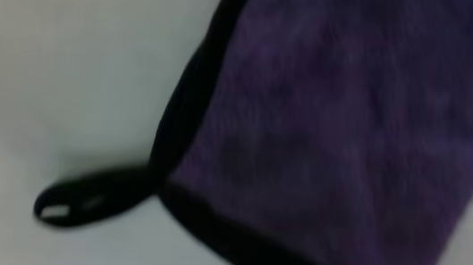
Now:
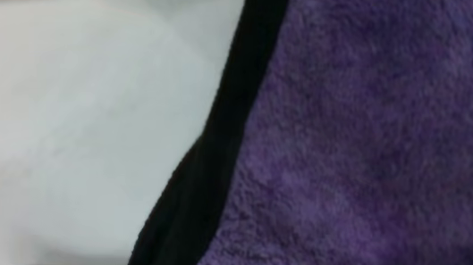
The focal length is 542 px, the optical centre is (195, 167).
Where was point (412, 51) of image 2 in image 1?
out of view
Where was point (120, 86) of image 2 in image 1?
out of view
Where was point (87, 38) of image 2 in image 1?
out of view
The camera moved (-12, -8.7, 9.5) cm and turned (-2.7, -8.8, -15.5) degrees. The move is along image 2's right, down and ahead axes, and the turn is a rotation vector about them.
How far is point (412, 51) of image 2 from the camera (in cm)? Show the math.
In image 1: out of view, so can't triangulate
Depth ≈ 11.3 cm
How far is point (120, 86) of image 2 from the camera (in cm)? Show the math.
In image 1: out of view, so can't triangulate
Depth ≈ 13.4 cm
